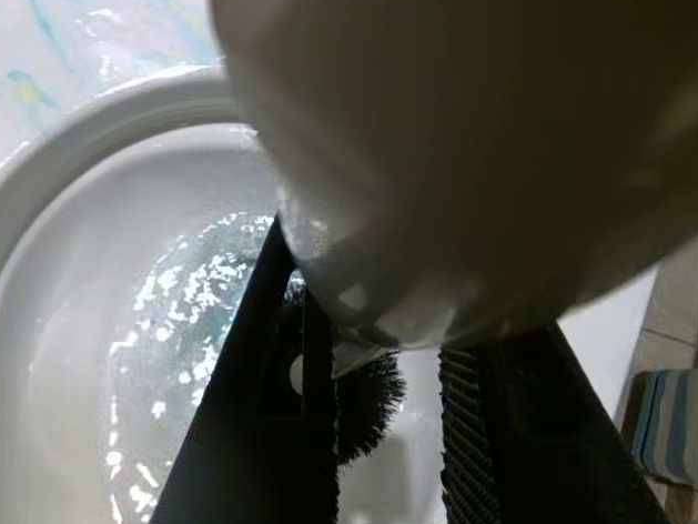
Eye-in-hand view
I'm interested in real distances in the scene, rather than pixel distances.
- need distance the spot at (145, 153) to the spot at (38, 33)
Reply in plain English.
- Measured in 3D, the distance from the spot at (145, 153) to the spot at (38, 33) is 92 millimetres.
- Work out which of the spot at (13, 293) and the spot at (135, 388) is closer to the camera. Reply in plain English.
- Looking at the spot at (13, 293) and the spot at (135, 388), what sits nearer the lens is the spot at (13, 293).
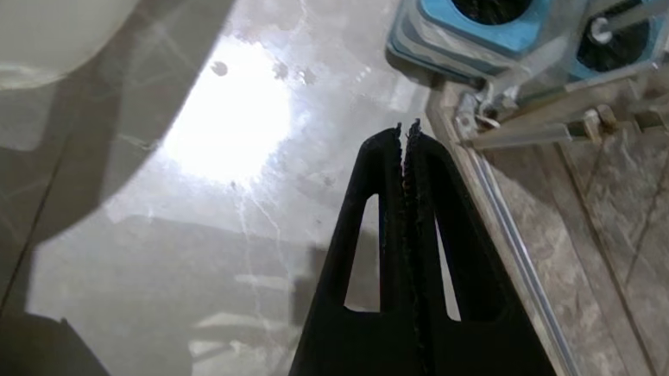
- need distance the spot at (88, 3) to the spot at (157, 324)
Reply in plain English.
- Measured in 3D, the distance from the spot at (88, 3) to the spot at (157, 324) is 327 millimetres.
